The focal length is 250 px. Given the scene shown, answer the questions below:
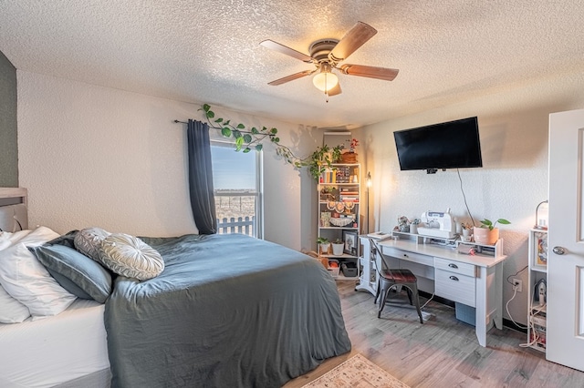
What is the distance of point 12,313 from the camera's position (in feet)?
3.70

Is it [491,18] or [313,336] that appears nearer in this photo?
[491,18]

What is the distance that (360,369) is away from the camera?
1.87m

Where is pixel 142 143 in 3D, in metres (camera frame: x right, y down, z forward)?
(-1.62, -0.55, 2.71)

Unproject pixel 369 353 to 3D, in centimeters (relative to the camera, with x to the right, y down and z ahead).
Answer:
(63, 132, 206)

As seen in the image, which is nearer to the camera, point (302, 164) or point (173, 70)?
point (173, 70)

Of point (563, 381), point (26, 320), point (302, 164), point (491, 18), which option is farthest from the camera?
point (302, 164)

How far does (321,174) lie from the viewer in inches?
152

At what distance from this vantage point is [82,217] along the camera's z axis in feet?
7.93

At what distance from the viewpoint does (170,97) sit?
2.77 metres

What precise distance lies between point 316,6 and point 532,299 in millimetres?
2918

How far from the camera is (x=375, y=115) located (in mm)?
3393

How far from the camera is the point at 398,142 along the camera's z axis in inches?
124

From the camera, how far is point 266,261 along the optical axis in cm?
192

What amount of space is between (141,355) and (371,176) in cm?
347

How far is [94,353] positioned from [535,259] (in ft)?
10.5

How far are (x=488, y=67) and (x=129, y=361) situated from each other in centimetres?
315

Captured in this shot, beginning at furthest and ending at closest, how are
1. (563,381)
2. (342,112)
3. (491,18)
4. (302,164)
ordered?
(302,164)
(342,112)
(563,381)
(491,18)

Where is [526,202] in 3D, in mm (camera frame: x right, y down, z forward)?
(2265, 84, 2426)

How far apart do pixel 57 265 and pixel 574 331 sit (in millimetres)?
3414

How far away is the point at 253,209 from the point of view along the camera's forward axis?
357 centimetres

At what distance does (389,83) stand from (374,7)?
3.58 feet
